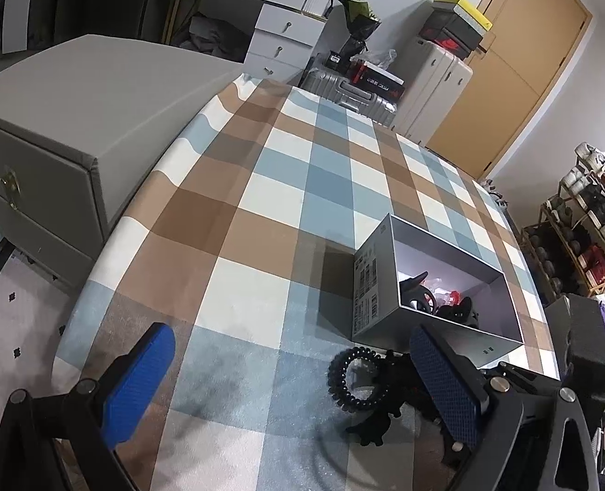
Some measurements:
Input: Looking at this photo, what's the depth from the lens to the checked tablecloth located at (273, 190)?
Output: 30.0 centimetres.
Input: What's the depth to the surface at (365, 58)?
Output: Somewhere near 127.5 centimetres.
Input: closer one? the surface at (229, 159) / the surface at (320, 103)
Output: I'd say the surface at (229, 159).
